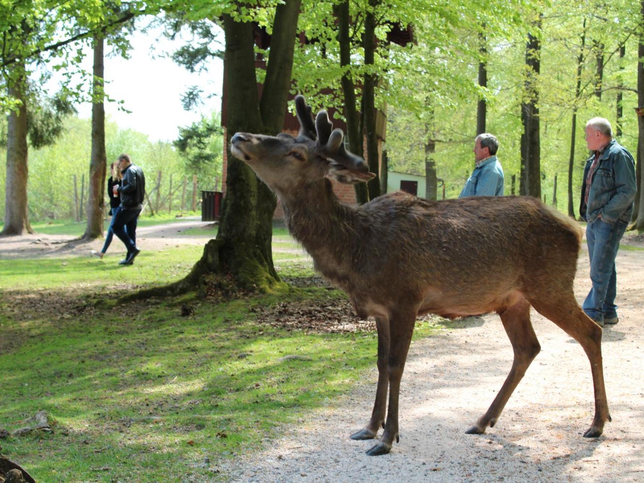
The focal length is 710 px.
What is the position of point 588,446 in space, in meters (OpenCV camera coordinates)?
(2.07, 1.59, 5.48)

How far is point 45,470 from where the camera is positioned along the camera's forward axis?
16.1 feet

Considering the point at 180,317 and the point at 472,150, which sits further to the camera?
the point at 472,150

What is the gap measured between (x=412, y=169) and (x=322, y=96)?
5599 centimetres

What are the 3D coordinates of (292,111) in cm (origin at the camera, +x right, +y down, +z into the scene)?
(-91, -400, 2184)

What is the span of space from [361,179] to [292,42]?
8.78 metres

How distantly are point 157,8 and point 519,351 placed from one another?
27.3 ft

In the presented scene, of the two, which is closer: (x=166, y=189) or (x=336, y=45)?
(x=336, y=45)

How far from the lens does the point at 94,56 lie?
2384cm

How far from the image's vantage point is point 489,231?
5870 mm

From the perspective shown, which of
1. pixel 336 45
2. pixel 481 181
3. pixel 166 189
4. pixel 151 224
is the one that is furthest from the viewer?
pixel 166 189

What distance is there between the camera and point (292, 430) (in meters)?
5.89

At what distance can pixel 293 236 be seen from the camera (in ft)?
19.0

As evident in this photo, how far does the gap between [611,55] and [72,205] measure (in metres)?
42.5

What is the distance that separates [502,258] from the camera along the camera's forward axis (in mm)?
5806

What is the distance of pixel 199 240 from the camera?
26.5 metres

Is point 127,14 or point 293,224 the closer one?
point 293,224

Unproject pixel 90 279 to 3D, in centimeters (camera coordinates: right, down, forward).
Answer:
(-518, 86, 1599)

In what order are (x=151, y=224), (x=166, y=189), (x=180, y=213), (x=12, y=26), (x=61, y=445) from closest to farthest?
(x=61, y=445)
(x=12, y=26)
(x=151, y=224)
(x=180, y=213)
(x=166, y=189)

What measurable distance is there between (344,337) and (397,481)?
16.7ft

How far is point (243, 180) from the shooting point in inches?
512

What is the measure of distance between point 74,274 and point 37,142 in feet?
39.1

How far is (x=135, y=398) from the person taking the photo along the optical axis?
724cm
